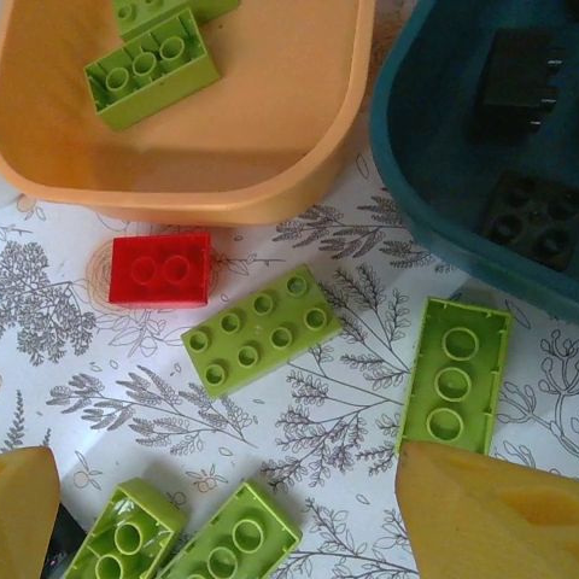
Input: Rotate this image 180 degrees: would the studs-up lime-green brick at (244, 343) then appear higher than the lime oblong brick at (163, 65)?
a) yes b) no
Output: a)
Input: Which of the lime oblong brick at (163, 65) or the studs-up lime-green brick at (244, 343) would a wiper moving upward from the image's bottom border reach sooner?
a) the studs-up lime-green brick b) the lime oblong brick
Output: a)
